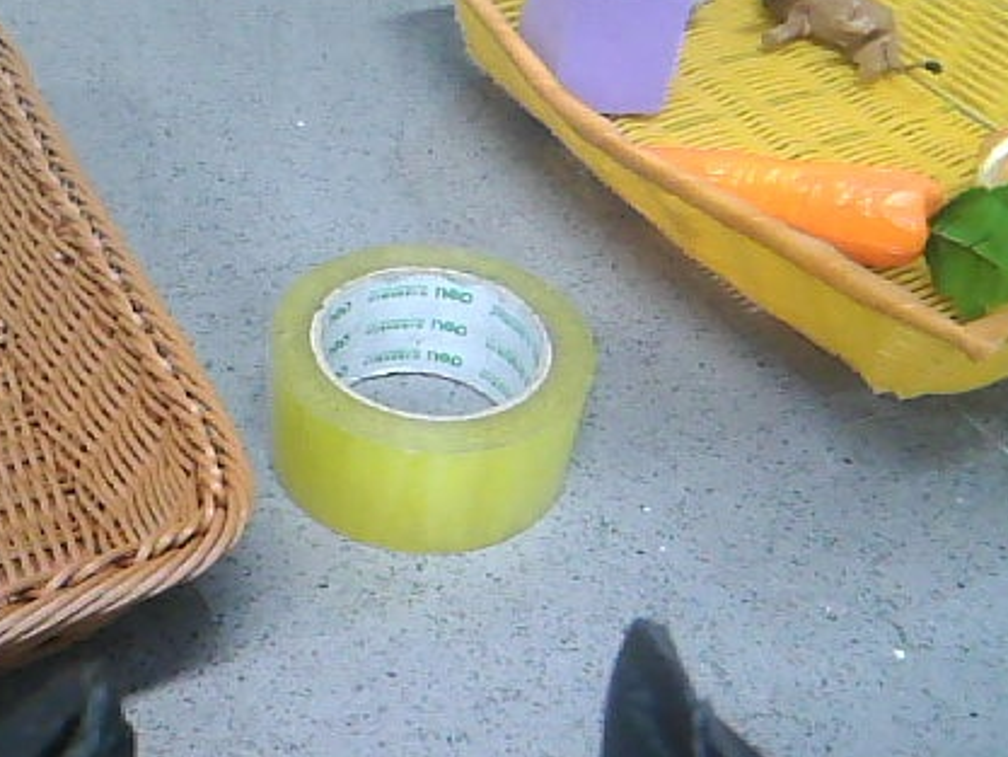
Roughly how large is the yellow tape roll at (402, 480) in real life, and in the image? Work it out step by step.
Actual size ≈ 10.1 cm
Edge pixels: (274, 399), (586, 399)
Apparent size = 586 - 274 = 312 px
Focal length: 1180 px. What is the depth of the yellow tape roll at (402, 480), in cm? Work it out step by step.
Depth = focal length * actual size / apparent size = 1180 * 10.1 / 312 = 38.2 cm
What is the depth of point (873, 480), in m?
0.433
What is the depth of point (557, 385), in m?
0.386
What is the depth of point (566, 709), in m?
0.356
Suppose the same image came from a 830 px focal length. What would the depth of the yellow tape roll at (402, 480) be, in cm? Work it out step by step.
Depth = focal length * actual size / apparent size = 830 * 10.1 / 312 = 26.9 cm
